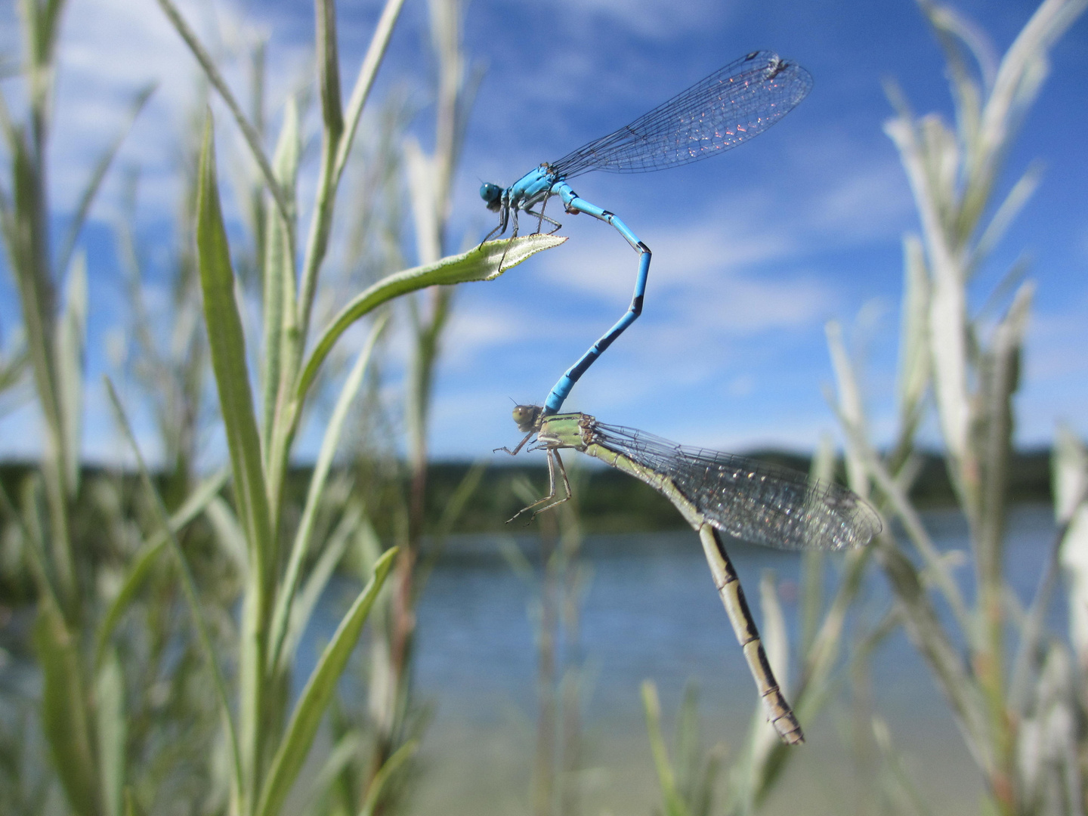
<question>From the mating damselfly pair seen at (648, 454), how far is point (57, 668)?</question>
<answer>That's roughly 1.5 in.</answer>
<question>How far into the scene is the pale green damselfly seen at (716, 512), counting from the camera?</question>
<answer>Roughly 2.1 in from the viewpoint.</answer>
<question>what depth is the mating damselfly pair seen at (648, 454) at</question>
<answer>2.3 in or so.</answer>
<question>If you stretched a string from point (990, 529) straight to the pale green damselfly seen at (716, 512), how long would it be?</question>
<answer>They're about 0.8 in apart.</answer>
